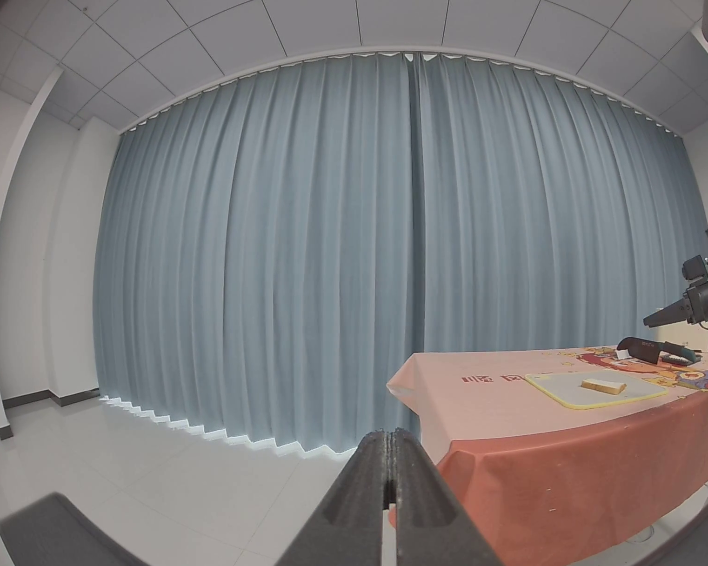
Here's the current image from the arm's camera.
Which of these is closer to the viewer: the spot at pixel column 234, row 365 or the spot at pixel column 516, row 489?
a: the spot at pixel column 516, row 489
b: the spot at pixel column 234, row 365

a: the spot at pixel column 516, row 489

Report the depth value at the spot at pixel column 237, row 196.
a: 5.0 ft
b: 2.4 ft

a: 5.0 ft

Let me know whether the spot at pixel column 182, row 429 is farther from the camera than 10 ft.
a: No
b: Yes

a: No

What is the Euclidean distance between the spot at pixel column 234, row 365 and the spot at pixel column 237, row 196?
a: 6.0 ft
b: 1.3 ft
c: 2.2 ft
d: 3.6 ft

d: 3.6 ft

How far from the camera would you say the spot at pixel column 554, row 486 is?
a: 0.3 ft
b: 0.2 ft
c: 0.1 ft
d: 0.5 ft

d: 0.5 ft

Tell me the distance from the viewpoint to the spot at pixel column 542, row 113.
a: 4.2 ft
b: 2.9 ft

a: 4.2 ft

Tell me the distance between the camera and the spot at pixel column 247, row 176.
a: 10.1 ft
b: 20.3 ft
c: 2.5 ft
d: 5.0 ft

d: 5.0 ft

